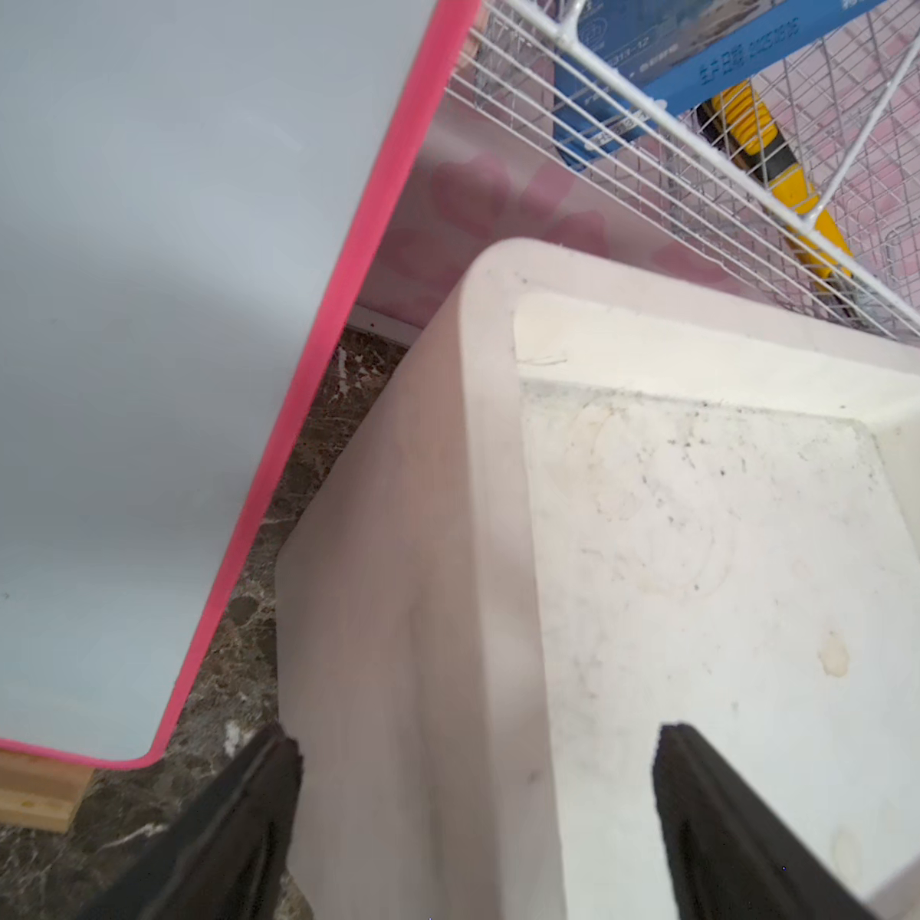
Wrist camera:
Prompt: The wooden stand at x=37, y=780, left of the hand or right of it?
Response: left

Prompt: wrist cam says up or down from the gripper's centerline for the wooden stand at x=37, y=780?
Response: down

